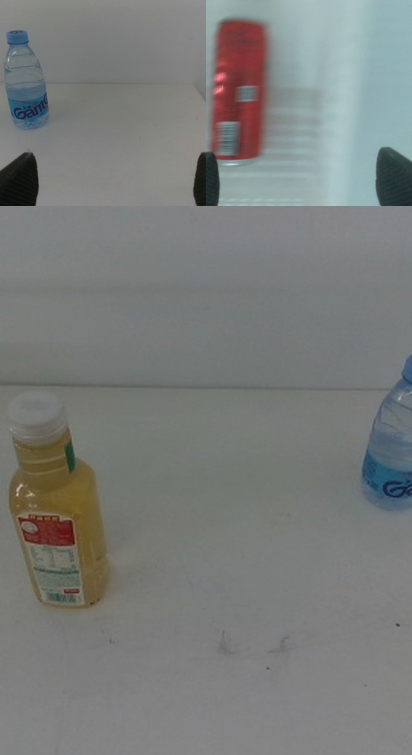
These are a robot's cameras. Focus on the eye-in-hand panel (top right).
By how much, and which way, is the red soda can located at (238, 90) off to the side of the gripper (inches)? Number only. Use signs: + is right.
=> -2.1
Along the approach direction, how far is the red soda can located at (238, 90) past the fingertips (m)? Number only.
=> 0.137
